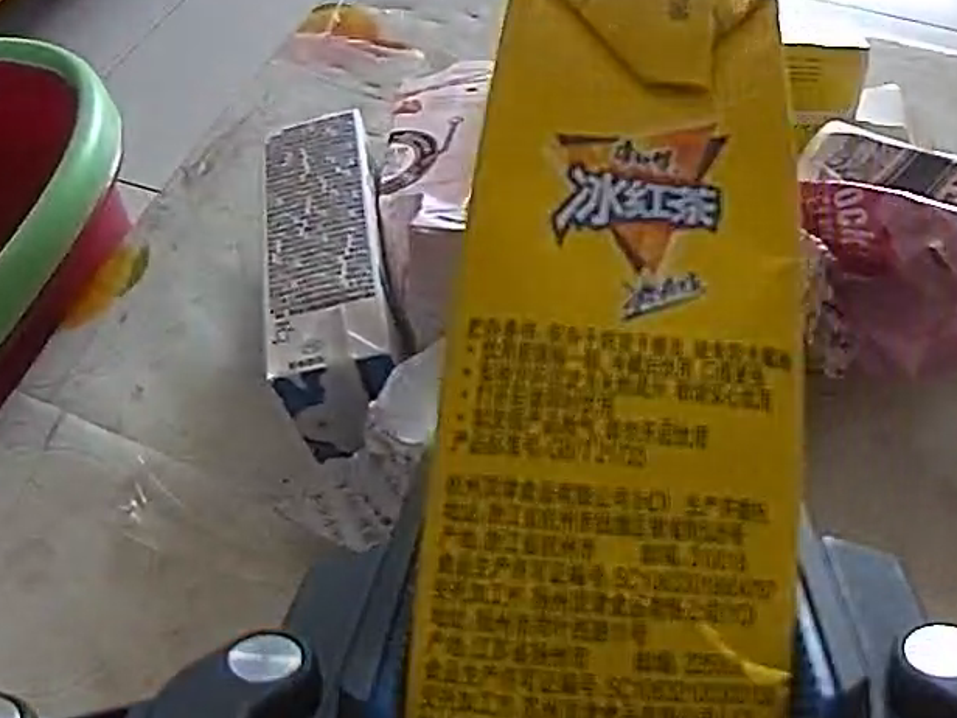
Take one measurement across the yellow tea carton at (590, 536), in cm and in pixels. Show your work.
True size ~ 3.5 cm
Opposite edges: (420, 527), (797, 547)
Size in pixels = sqrt((797 - 420)**2 + (547 - 527)**2) = 378 px
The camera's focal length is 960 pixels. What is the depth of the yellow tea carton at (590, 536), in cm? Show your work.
Distance = focal length * true size / size in pixels = 960 * 3.5 / 378 = 8.9 cm
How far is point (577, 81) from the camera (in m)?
0.112
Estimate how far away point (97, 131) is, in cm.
35.4
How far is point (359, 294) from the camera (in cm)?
27.1
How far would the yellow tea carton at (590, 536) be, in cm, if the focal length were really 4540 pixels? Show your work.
Distance = focal length * true size / size in pixels = 4540 * 3.5 / 378 = 42.0 cm
